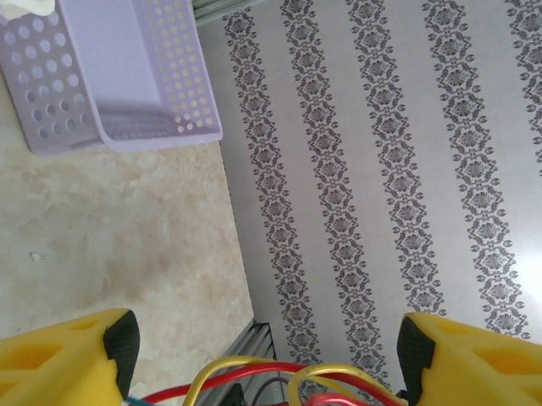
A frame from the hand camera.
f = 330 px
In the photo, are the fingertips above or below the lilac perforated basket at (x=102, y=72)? Below.
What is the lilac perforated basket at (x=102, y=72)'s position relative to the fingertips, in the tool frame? 190 millimeters to the left, 43 millimeters up, 337 millimeters forward.
